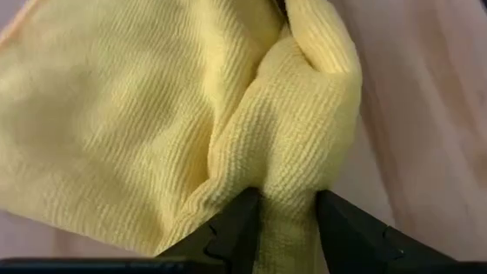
[request] Would the gripper still be short of the yellow towel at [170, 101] after advancing 1 cm in the direction it points? Reply YES or NO.
[reply] YES.
[request] side-to-side offset of the yellow towel from fingertips
(Unit: centimetres) Round it. Reply in plain English.
[reply] Around 5 cm left.
[request] Homework: in the wrist camera image, how far above or below the gripper axis is the yellow towel, in centimetres? Round it. Reply in plain English.
[reply] Should be 4 cm up.
